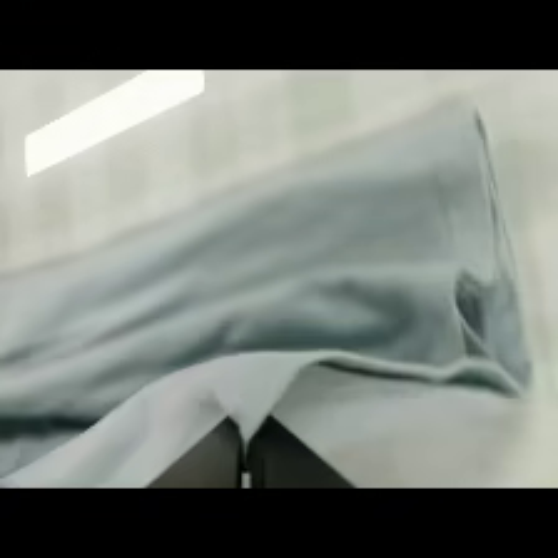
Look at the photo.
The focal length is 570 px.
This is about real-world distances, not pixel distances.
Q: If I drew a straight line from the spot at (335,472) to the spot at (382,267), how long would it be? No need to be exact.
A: About 0.18 m.
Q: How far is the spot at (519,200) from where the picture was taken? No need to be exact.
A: Its depth is about 0.28 m.
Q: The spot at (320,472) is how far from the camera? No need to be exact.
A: 0.14 m.
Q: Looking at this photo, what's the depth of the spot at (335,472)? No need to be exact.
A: Roughly 0.14 m from the viewpoint.
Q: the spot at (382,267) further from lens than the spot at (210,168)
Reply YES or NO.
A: NO
